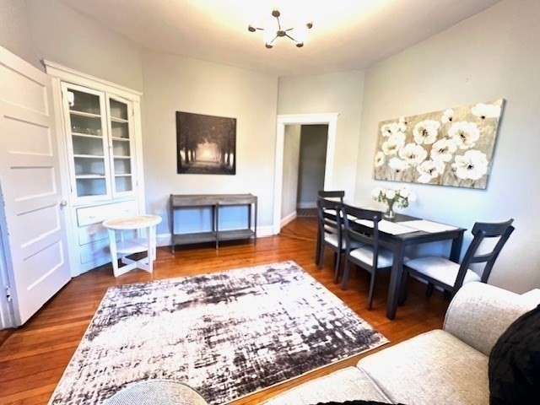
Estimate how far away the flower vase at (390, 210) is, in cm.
268.0
